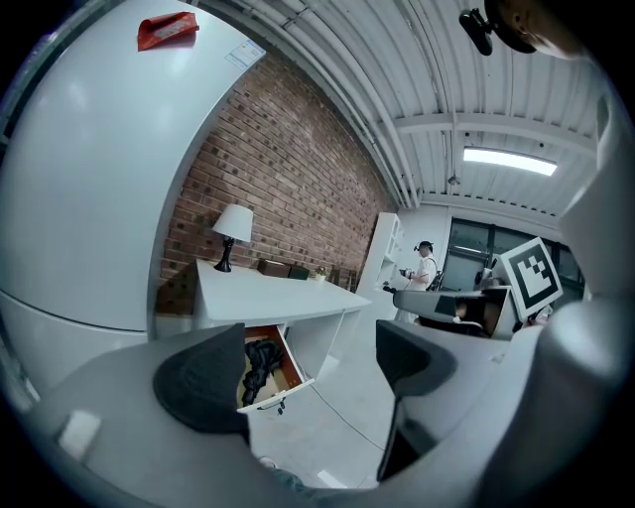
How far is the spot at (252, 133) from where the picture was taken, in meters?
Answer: 0.78 m
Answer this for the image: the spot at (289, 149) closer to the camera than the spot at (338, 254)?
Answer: Yes
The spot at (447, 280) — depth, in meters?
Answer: 2.66 m
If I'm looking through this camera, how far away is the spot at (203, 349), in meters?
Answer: 0.04 m
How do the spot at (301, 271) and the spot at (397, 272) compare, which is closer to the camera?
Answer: The spot at (301, 271)
